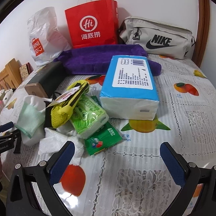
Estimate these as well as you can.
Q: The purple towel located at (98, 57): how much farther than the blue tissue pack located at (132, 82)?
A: 22.2 centimetres.
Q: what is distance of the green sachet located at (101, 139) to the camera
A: 15.3 centimetres.
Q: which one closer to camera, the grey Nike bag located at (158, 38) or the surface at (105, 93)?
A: The surface at (105, 93).
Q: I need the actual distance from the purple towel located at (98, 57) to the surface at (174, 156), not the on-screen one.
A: 40.6 centimetres.
